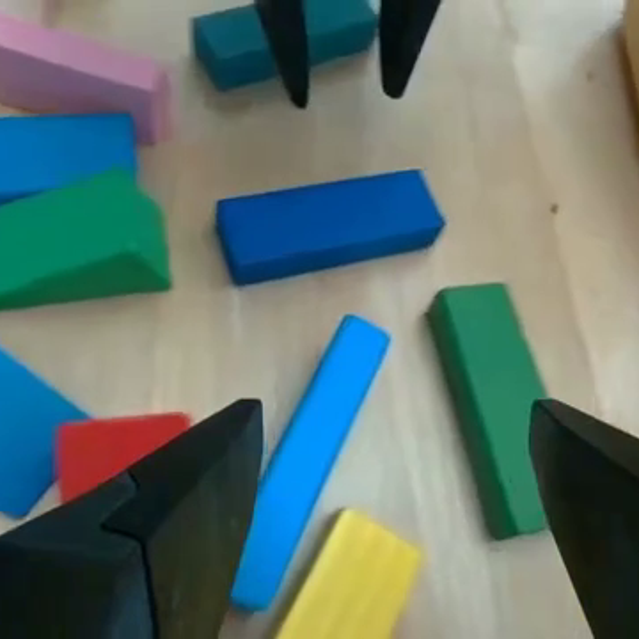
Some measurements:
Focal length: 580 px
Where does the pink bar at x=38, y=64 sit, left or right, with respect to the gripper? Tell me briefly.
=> The pink bar at x=38, y=64? left.
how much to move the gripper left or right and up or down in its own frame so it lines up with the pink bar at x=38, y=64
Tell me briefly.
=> Move 0.103 meters left and 0.067 meters up.
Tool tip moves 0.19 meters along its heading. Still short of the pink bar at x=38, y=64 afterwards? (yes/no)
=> no
